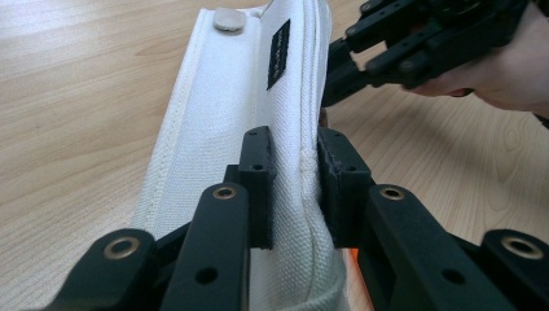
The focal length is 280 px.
white cloth in frame = True.
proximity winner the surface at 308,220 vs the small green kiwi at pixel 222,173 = Small green kiwi not found.
more distant: the surface at 89,26 or the surface at 356,156 = The surface at 89,26.
lens-to-surface at 295,57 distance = 13.9cm.
